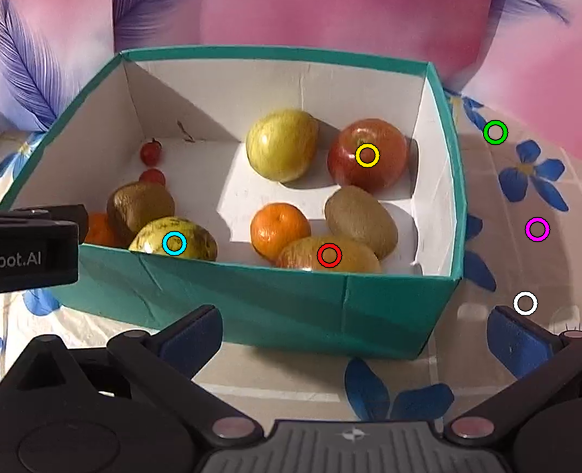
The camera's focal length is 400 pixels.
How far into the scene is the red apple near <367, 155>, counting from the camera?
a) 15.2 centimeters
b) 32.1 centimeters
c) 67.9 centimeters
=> b) 32.1 centimeters
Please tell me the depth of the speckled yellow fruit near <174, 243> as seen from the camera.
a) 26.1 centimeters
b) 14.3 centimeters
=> a) 26.1 centimeters
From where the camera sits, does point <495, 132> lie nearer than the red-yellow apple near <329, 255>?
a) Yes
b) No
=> b) No
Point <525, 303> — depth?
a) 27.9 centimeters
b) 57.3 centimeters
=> a) 27.9 centimeters
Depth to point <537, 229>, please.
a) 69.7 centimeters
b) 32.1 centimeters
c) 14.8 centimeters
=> b) 32.1 centimeters
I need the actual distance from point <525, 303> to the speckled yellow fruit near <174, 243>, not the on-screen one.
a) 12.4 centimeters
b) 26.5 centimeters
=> b) 26.5 centimeters
